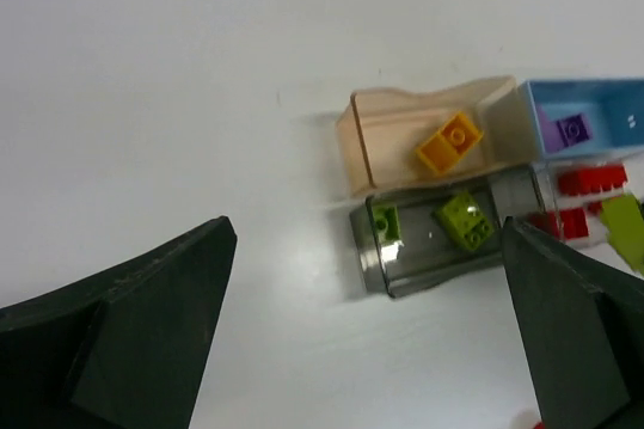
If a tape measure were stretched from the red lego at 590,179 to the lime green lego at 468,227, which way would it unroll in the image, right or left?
Left.

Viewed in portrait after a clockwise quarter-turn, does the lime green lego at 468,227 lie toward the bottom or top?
Bottom.

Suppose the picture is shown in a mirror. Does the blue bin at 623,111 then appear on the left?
Yes.

